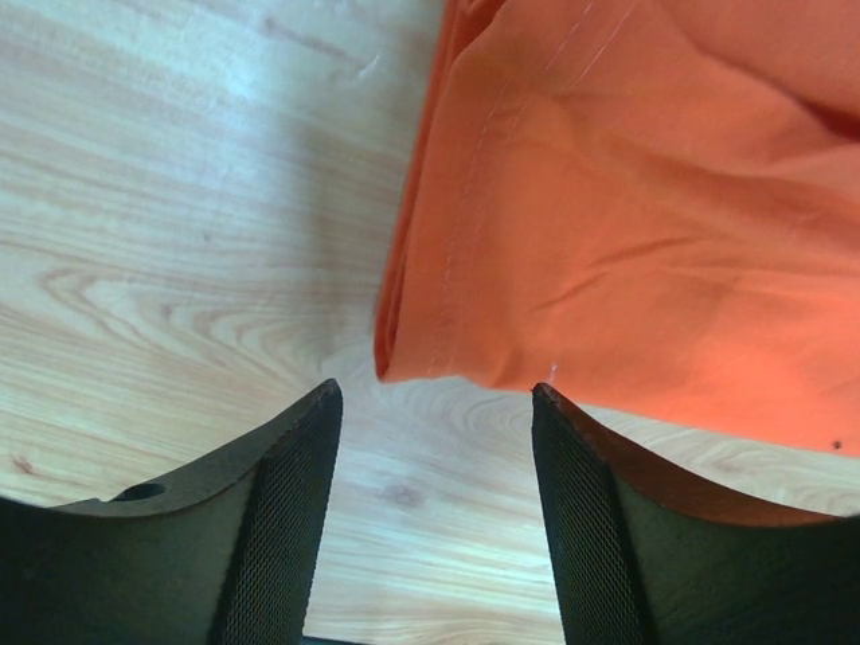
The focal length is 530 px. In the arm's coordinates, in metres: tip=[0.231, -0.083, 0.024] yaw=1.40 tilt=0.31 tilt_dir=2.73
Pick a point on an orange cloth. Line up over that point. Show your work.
Orange cloth: pixel (628, 227)
Going straight down, the gripper lands at: (431, 367)
Gap right in the image ≈ 0.053 m
Gap up in the image ≈ 0.045 m
Image right, in the arm's axes = (cos(yaw), sin(yaw)) = (cos(1.40), sin(1.40)) = (0.170, 0.985)
Image up, in the arm's axes = (-sin(yaw), cos(yaw)) = (-0.985, 0.170)
Move = gap right × image right + gap up × image up = 0.053 × (0.170, 0.985) + 0.045 × (-0.985, 0.170) = (-0.035, 0.060) m
New position = tip + move = (0.231, -0.083) + (-0.035, 0.060) = (0.196, -0.023) m
Length of the move = √((-0.035)² + 0.060²) = 0.069 m
Lined up already (within 0.02 m)? 0.069 ≥ 0.02, so no
